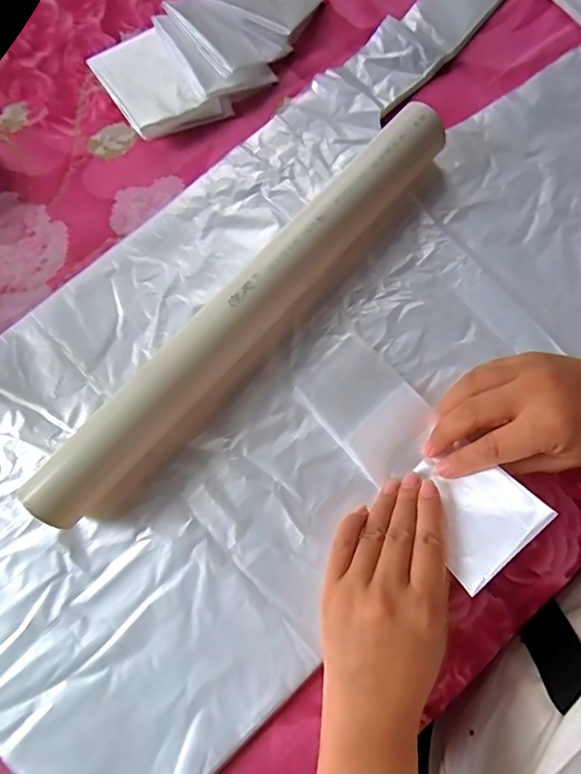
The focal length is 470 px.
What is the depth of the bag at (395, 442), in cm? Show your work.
Edge pixels: (321, 358), (514, 556)
Actual span ≈ 17.5 cm
Span in the image = sqrt((514 - 321)^2 + (556 - 358)^2) = 277 px
Depth = focal length * actual span / span in the image = 470 * 17.5 / 277 = 29.7 cm
